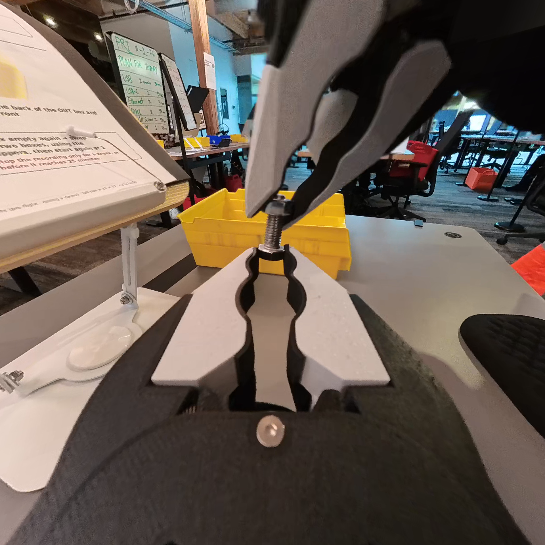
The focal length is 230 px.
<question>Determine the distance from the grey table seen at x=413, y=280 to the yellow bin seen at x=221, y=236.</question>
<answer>0.343 m</answer>
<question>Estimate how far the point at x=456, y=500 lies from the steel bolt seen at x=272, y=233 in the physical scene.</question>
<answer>0.113 m</answer>
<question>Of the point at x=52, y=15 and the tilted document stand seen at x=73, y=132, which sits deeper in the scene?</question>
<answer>the point at x=52, y=15</answer>
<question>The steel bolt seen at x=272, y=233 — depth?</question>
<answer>0.129 m</answer>
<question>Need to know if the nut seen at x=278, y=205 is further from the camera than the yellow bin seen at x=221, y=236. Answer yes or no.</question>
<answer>no</answer>
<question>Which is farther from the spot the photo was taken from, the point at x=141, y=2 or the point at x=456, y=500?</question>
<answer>the point at x=141, y=2</answer>
